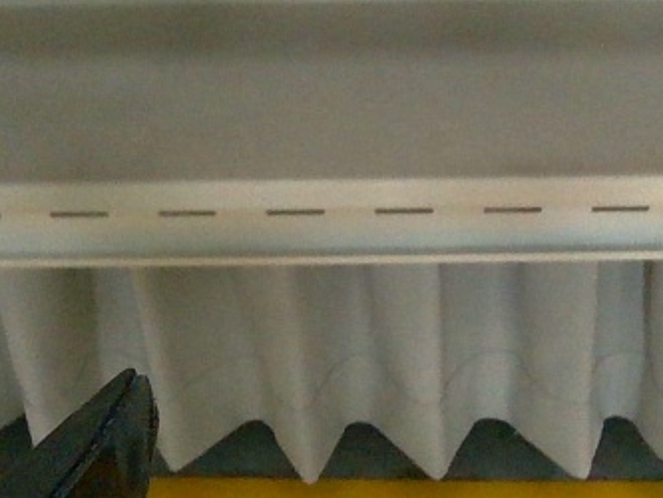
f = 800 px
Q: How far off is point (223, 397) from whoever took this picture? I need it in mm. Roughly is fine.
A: 761 mm.
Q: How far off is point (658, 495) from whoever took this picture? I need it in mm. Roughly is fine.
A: 767 mm.
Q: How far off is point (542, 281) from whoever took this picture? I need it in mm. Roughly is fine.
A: 756 mm.
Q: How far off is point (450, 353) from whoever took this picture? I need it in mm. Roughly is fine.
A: 773 mm.
